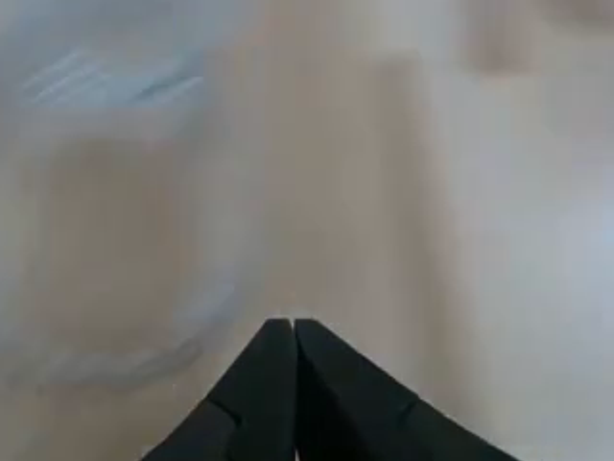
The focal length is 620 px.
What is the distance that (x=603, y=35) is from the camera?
25.6 centimetres

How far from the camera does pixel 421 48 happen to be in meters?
0.22

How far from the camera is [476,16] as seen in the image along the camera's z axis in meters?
0.24

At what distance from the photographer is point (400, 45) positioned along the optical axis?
21.5 centimetres

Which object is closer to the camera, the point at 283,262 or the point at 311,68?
the point at 283,262

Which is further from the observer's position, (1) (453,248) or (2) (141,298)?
(1) (453,248)

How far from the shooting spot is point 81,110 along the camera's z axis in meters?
0.16

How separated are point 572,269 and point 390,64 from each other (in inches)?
3.34

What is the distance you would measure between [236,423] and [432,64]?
17.4 centimetres

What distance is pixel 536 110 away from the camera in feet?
0.72

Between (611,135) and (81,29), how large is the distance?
0.587 feet

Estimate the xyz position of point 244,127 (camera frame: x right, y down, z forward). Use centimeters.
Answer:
(-1.8, -2.9, 17.5)

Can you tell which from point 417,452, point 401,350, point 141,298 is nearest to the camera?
point 417,452

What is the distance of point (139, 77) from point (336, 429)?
5.10 inches

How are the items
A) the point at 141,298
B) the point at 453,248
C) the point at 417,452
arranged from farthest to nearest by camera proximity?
the point at 453,248 → the point at 141,298 → the point at 417,452

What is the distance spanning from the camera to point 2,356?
0.12 metres

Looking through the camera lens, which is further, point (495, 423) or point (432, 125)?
point (432, 125)

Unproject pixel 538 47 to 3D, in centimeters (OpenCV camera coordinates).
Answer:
(8.4, -6.7, 23.9)

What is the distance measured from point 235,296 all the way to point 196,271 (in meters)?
0.01

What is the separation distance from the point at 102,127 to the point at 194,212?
0.03 m

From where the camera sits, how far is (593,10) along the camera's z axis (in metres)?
0.26

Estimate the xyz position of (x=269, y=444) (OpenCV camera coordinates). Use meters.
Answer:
(-0.004, 0.022, 0.063)

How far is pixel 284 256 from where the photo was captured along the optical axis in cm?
15.7
